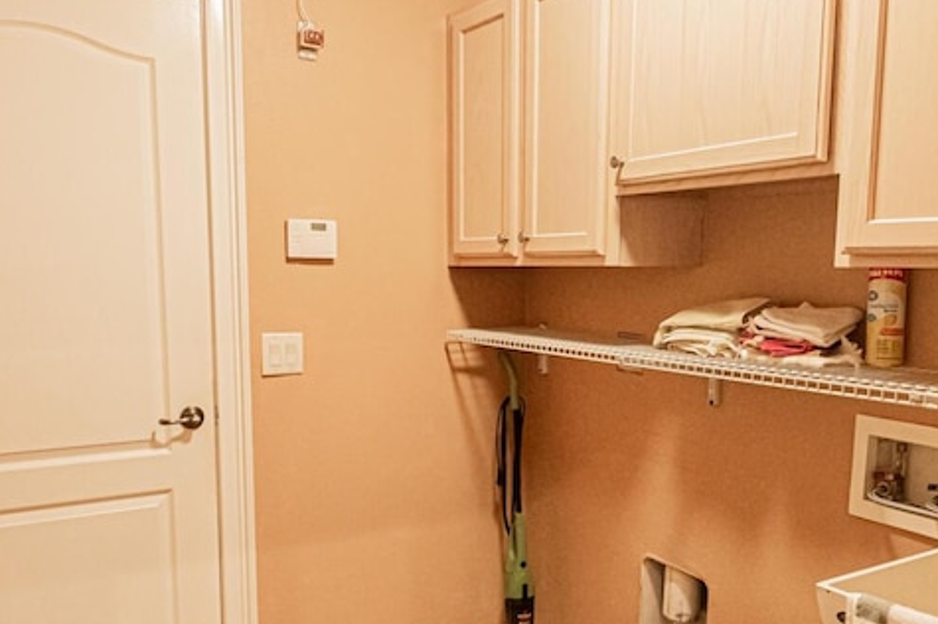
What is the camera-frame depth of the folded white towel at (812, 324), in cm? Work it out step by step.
Edges: (750, 321), (855, 330)
Physical size parallel to the image plane ~ 22.6 cm
Apparent size = sqrt((855 - 750)**2 + (330 - 321)**2) = 105 px
Focal length ~ 840 px
Distance = focal length * physical size / apparent size = 840 * 22.6 / 105 = 180.8 cm
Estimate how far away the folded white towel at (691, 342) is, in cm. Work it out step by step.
Edges: (653, 339), (739, 348)
Physical size parallel to the image plane ~ 19.8 cm
Apparent size = sqrt((739 - 653)**2 + (348 - 339)**2) = 86 px
Distance = focal length * physical size / apparent size = 840 * 19.8 / 86 = 193.4 cm
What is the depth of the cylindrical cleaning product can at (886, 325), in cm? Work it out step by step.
Edges: (888, 269), (883, 369)
Physical size parallel to the image plane ~ 20.1 cm
Apparent size = sqrt((888 - 883)**2 + (369 - 269)**2) = 100 px
Distance = focal length * physical size / apparent size = 840 * 20.1 / 100 = 168.8 cm
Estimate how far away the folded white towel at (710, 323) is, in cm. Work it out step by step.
Edges: (656, 328), (767, 304)
Physical size parallel to the image plane ~ 26.7 cm
Apparent size = sqrt((767 - 656)**2 + (328 - 304)**2) = 114 px
Distance = focal length * physical size / apparent size = 840 * 26.7 / 114 = 196.7 cm
